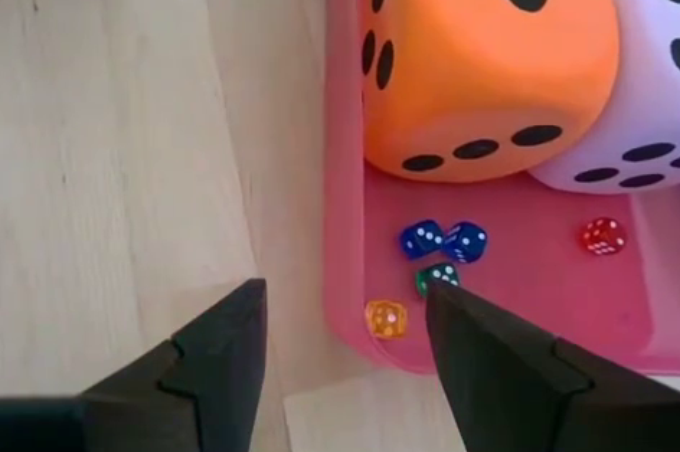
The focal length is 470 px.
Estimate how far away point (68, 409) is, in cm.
3.5
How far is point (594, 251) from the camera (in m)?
0.23
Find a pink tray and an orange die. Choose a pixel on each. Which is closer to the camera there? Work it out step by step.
Pink tray: pixel (661, 307), depth: about 23.3 cm
Orange die: pixel (489, 36), depth: about 14.6 cm
Compare the depths: 14.6 < 23.3
Closer: orange die
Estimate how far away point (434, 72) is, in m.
0.15
